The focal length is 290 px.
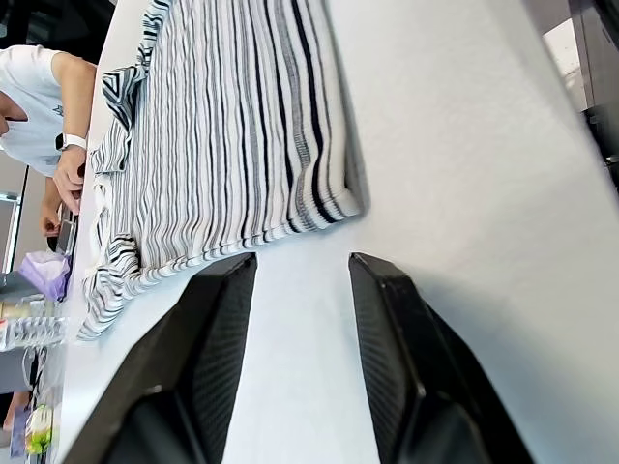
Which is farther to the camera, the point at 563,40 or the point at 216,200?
the point at 216,200

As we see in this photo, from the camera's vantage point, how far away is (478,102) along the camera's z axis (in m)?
0.085

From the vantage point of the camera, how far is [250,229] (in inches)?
5.87

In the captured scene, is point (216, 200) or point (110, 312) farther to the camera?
point (110, 312)

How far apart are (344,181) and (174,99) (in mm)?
231

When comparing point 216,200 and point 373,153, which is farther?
point 216,200

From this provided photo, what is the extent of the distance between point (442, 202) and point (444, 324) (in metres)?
0.042

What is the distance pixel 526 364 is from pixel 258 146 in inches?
5.59

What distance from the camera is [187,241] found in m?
0.205

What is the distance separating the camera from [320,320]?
0.390ft

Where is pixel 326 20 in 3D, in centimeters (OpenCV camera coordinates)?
(0.7, -10.3, 13.3)

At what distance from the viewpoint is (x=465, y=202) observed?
0.085 meters

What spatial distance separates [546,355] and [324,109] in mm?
112

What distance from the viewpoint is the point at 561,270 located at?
71mm

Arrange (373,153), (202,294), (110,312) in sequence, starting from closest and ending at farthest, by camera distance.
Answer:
1. (202,294)
2. (373,153)
3. (110,312)

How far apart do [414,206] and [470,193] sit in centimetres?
1.7

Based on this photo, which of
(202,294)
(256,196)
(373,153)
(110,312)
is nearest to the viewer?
(202,294)

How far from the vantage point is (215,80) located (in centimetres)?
20.7

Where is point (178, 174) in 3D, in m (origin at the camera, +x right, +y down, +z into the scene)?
(-0.108, -0.059, 0.238)

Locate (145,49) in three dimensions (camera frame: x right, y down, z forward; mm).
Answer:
(-208, -249, 368)

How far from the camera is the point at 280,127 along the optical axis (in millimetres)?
143

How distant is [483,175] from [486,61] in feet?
0.111

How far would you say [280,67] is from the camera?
0.495 feet
